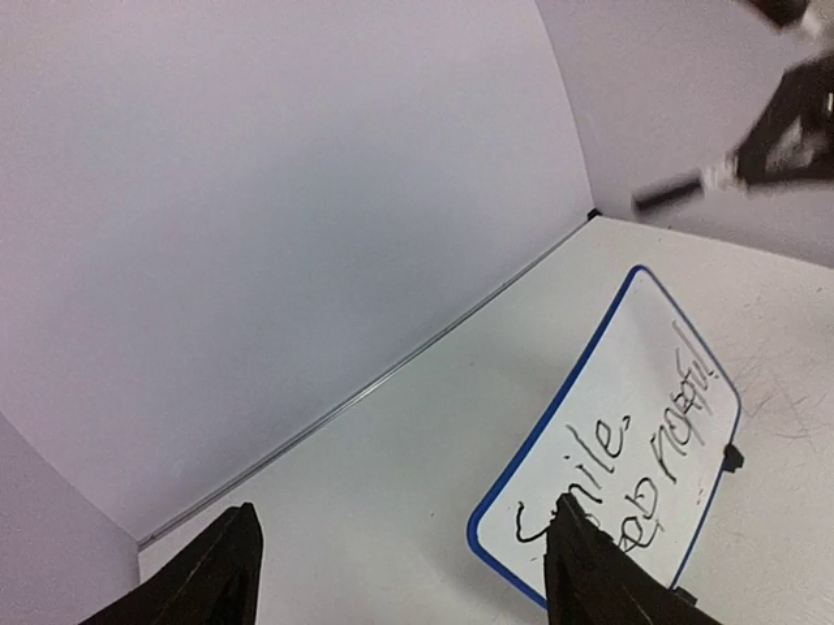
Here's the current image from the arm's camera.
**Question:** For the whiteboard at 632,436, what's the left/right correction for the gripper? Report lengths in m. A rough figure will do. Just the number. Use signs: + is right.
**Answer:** +0.18

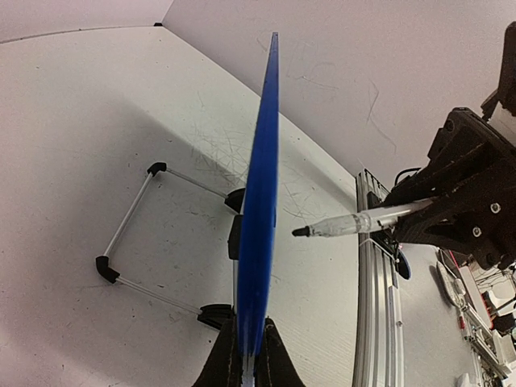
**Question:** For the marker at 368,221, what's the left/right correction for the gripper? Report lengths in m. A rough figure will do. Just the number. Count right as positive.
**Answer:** +0.05

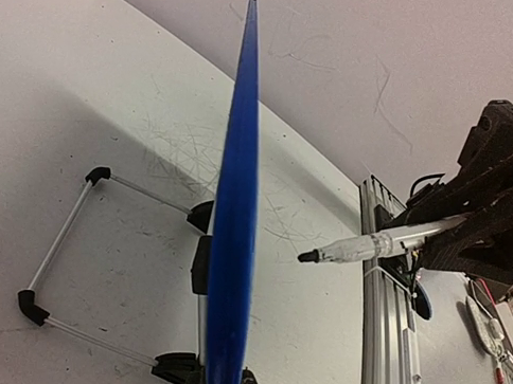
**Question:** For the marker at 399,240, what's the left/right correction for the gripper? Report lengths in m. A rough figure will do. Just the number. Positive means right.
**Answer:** +0.06

